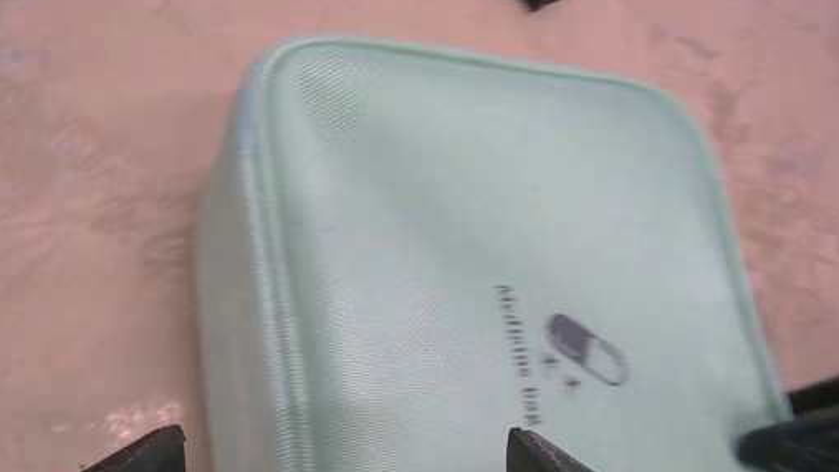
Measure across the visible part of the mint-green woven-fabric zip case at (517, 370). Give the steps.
Actual size ≈ 23.8 cm
Opposite edges: (208, 408), (763, 340)
Size in the image = √((763 − 208)² + (408 − 340)²) = 559 px
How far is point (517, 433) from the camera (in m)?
0.14
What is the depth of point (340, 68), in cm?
23.2
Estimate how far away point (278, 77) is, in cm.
22.0
